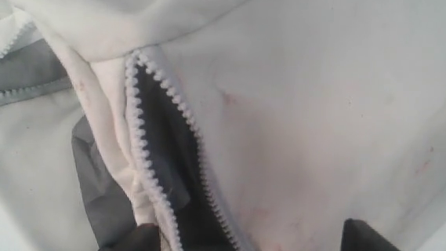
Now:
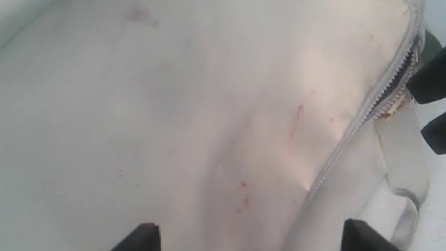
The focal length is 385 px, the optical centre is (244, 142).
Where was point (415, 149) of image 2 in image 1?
out of view
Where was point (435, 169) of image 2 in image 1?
out of view
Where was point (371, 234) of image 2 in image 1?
on the gripper
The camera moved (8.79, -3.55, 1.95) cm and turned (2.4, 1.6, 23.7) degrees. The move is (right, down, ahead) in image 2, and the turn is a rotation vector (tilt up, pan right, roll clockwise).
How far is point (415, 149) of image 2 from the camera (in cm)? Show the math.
In image 1: out of view, so can't triangulate
Estimated depth ≈ 38.9 cm
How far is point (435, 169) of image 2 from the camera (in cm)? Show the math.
In image 1: out of view, so can't triangulate
Estimated depth ≈ 40.1 cm
